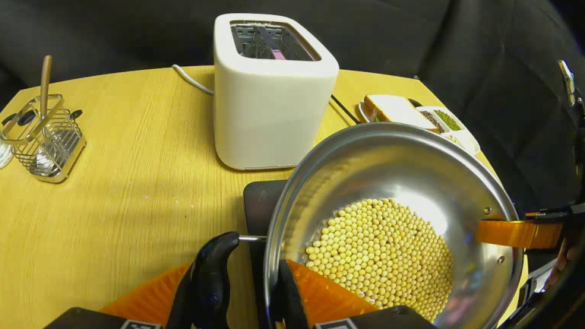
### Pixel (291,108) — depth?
9.2 inches

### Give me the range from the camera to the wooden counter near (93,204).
9.2 inches

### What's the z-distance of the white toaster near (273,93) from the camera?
8.4 inches

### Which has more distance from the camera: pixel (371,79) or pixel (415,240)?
pixel (371,79)

